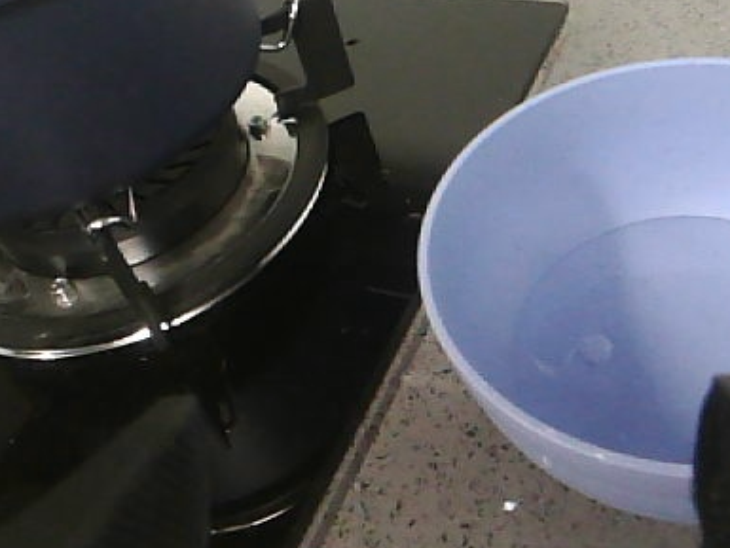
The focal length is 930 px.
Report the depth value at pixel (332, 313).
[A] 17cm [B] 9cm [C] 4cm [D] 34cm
[D]
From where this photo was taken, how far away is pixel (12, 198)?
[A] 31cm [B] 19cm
[A]
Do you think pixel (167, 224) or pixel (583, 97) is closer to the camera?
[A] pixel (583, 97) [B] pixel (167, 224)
[A]
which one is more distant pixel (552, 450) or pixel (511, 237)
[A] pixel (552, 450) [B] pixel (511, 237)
[B]
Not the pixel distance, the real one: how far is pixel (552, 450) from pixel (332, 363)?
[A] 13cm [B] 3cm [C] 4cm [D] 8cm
[A]
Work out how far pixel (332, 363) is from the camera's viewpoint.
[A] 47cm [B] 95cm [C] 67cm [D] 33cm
[D]
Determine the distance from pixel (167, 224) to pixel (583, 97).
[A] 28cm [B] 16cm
[B]
